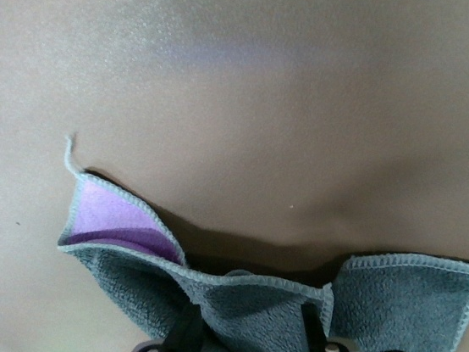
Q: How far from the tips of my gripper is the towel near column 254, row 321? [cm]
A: 0.5 centimeters
